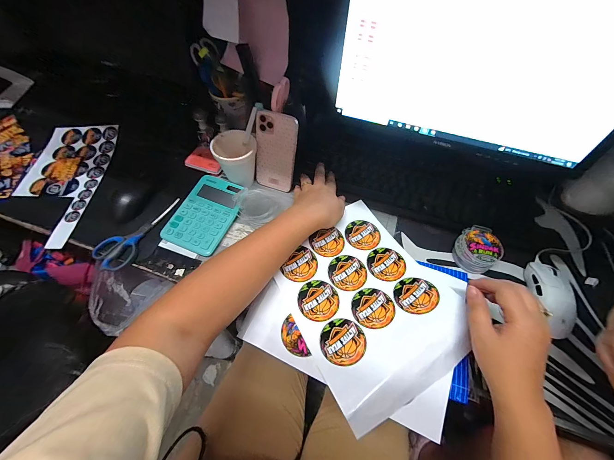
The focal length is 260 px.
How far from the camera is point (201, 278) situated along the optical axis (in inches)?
11.54

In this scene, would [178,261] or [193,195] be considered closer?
[178,261]

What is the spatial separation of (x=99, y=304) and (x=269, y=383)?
1.307ft

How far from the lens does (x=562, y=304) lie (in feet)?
1.273

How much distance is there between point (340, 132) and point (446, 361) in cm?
42.3

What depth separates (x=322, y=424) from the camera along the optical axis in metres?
0.487

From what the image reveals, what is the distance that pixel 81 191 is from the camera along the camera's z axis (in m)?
0.505

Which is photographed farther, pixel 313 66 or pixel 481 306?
pixel 313 66

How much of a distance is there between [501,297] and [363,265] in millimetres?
179

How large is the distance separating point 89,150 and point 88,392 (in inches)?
21.57

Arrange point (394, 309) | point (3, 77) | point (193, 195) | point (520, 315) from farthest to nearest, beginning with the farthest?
point (3, 77), point (193, 195), point (394, 309), point (520, 315)

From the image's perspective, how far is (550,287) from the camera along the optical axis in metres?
0.400

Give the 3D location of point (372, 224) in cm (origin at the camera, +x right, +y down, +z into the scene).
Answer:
(11.6, -1.0, 46.4)

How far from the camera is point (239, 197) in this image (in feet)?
1.526

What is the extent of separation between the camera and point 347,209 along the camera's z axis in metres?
0.476

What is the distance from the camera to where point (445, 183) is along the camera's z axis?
0.512m

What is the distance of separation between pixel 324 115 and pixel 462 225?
0.328 metres

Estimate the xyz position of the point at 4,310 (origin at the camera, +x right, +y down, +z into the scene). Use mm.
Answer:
(-750, 201, 654)

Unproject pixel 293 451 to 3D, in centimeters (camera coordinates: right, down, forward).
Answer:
(-2.3, 39.3, 46.8)

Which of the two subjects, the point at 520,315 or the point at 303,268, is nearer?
the point at 520,315

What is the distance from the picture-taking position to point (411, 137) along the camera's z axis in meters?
0.494

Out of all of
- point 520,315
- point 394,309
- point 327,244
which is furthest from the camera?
point 327,244

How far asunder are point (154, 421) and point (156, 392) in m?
0.020
